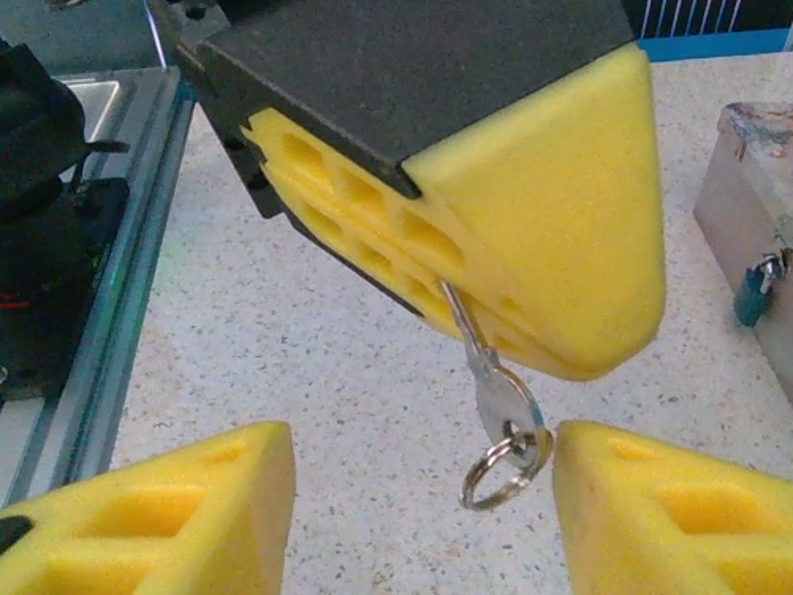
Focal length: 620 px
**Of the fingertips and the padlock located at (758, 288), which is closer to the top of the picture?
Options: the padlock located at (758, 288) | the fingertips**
the padlock located at (758, 288)

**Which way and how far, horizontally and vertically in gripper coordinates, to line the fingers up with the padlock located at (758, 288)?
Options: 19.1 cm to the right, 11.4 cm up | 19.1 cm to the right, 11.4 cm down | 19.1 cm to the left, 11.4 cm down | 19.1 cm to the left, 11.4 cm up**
19.1 cm to the right, 11.4 cm down

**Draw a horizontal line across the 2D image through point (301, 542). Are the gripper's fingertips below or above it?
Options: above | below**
above

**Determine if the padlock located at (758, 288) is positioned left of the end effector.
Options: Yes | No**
No

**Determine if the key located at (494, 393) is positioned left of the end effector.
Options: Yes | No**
No

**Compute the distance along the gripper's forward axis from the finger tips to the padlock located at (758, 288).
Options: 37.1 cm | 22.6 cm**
22.6 cm

